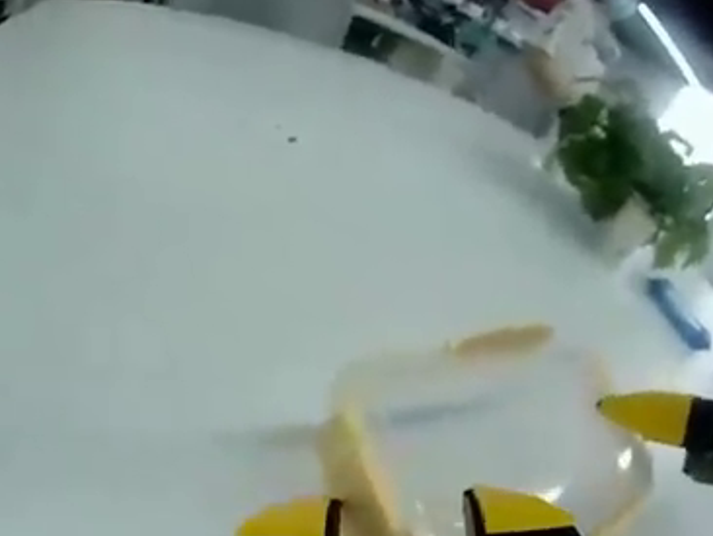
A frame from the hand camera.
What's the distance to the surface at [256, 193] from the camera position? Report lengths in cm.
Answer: 31.9
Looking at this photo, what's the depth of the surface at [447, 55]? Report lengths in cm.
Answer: 273.6
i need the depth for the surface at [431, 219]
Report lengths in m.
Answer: 0.417
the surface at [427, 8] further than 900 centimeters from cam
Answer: no
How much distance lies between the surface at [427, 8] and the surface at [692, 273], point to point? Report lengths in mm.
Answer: 4359
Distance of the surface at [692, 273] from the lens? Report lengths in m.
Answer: 1.200
